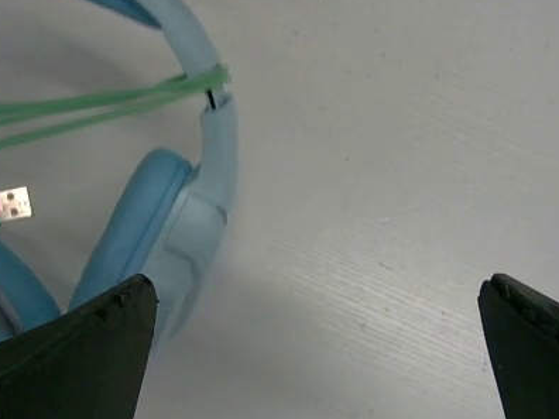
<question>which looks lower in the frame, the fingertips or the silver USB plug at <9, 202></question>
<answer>the fingertips</answer>
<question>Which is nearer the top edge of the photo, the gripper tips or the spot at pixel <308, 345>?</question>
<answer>the gripper tips</answer>
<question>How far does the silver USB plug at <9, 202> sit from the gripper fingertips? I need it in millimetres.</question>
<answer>147 mm</answer>
